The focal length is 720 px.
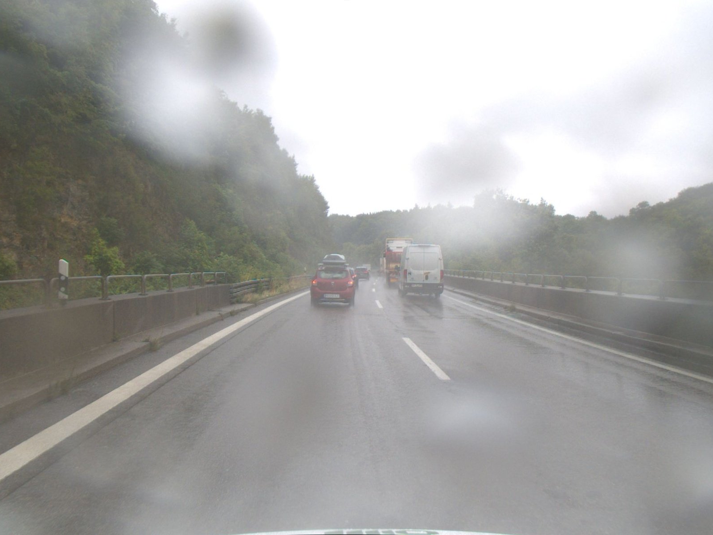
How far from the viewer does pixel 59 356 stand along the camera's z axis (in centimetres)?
1013

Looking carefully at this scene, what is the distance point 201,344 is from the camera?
44.6 ft

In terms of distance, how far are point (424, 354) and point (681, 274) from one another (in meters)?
18.1

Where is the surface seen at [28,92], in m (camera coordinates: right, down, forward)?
(-13.48, -6.86, 29.33)

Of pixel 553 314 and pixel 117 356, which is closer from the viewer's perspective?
pixel 117 356

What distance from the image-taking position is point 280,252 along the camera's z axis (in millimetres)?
62998

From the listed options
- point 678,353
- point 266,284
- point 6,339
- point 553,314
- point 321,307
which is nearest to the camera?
point 6,339

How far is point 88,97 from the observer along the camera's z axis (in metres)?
30.9

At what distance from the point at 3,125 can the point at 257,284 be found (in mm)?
12146

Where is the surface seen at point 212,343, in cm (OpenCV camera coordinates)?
(-285, 142, 1418)

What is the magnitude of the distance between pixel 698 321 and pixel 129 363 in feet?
34.1

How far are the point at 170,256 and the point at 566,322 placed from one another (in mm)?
19867

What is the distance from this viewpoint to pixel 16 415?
22.9 ft

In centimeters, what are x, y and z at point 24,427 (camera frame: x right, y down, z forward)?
(-310, 143, 669)

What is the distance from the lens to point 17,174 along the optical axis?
27.8 m

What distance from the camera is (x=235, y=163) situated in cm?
6164

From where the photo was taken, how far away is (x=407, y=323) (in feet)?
113

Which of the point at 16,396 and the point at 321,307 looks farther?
the point at 321,307

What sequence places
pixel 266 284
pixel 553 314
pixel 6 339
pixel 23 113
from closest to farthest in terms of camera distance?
1. pixel 6 339
2. pixel 553 314
3. pixel 23 113
4. pixel 266 284

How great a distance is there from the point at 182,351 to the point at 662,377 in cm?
781

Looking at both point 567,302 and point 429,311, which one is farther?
point 429,311

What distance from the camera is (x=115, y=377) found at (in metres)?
9.80

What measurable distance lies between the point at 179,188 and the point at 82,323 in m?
32.6
